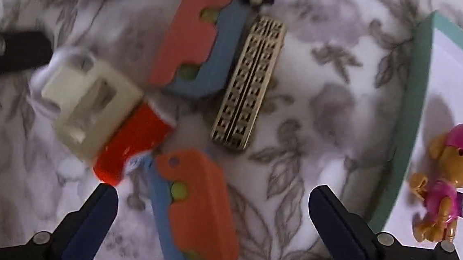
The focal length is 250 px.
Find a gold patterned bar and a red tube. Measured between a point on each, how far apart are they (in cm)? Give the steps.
Gold patterned bar: at (248, 84), depth ≈ 13.4 cm
Red tube: at (134, 149), depth ≈ 12.7 cm
Difference in the image plane ≈ 6.9 cm
Depth difference = 13.4 − 12.7 = 0.7 cm
Straight-line distance = √(difference in the image plane² + depth difference²) = √(6.9² + 0.7²) = 6.9 cm
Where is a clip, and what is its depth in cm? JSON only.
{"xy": [92, 105], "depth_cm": 13.1}
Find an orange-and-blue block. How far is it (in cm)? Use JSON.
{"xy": [199, 210], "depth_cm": 11.8}
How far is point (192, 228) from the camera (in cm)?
11.6
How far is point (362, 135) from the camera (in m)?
0.133
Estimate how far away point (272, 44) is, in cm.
13.7
